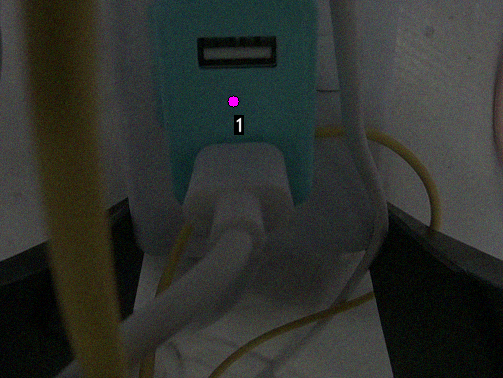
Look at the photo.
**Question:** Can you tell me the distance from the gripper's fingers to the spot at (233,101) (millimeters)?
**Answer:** 62 millimetres

